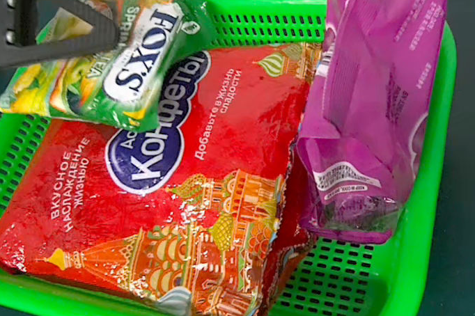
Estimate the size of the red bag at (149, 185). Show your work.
Real size ≈ 17.7 cm
Edges: (121, 294), (182, 60)
Apparent size = sqrt((182 - 121)^2 + (294 - 60)^2) = 242 px
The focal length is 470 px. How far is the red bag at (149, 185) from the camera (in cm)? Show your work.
Depth = focal length * real size / apparent size = 470 * 17.7 / 242 = 34.4 cm
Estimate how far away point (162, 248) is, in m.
0.33
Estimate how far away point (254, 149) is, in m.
0.34
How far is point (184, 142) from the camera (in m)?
0.35
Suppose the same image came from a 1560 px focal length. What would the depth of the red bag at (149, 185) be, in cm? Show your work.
Depth = focal length * real size / apparent size = 1560 * 17.7 / 242 = 114.1 cm
